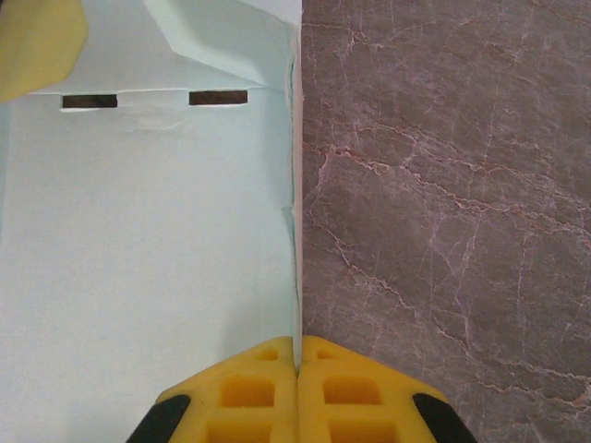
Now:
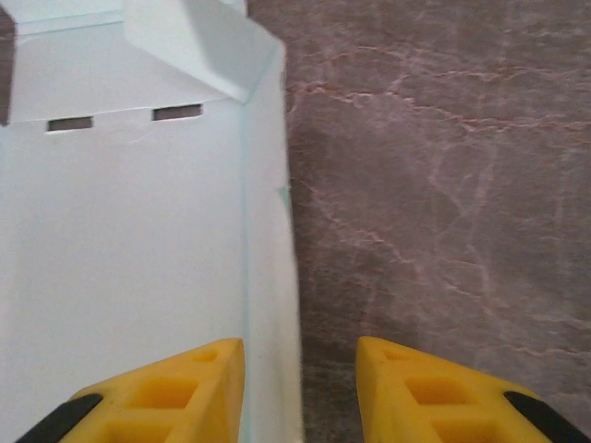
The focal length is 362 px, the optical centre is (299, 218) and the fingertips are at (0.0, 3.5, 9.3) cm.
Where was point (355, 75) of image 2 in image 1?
[377, 147]
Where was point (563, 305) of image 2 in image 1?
[520, 352]
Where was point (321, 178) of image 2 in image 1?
[343, 229]
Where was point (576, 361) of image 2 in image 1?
[528, 397]
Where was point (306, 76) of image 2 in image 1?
[336, 140]
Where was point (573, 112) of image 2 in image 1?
[532, 204]
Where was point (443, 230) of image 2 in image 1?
[437, 284]
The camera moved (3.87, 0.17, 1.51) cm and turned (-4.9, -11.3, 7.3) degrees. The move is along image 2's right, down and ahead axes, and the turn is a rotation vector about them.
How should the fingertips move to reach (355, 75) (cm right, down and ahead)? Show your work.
Same point in image 1: (377, 147)
Lens distortion: small
Without the rotation = (377, 147) rotated by (4.9, 11.3, -7.3) degrees = (446, 93)
Shift in x = 446 − 355 = 91 px
Pixels from centre = 446 − 299 = 147 px
Depth = (focal length × move right − pixels from centre × move ahead) ÷ shift = (362 × 3.87 − 147 × 1.51) ÷ 91 = (1400.94 − 221.97) ÷ 91 = 1178.97 ÷ 91 = 13.0 cm
Right of the camera = (x − centre x) × depth ÷ focal length = (355 − 299) × 13.0 ÷ 362 = 2.0 cm
Down from the camera = (y − centre y) × depth ÷ focal length = (75 − 218) × 13.0 ÷ 362 = -5.1 cm
From the fingertips = (right, down, depth) − fingertips = (2.0, -5.1, 13.0) − (0.0, 3.5, 9.3) = (2.0, -8.6, 3.7) cm
If I closed now, would that point be between the fingertips? no
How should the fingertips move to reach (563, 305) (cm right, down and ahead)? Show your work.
Same point in image 1: (520, 352)
Lens distortion: small
Without the rotation = (520, 352) rotated by (4.9, 11.3, -7.3) degrees = (641, 299)
Shift in x = 641 − 563 = 78 px
Pixels from centre = 641 − 299 = 342 px
Depth = (focal length × move right − pixels from centre × move ahead) ÷ shift = (362 × 3.87 − 342 × 1.51) ÷ 78 = (1400.94 − 516.42) ÷ 78 = 884.52 ÷ 78 = 11.3 cm
Right of the camera ≈ 8.4 cm
Down from the camera ≈ 2.7 cm
From the fingertips = (right, down, depth) − fingertips = (8.4, 2.7, 11.3) − (0.0, 3.5, 9.3) = (8.4, -0.8, 2.0) cm
If I closed now, would that point be between the fingertips? no
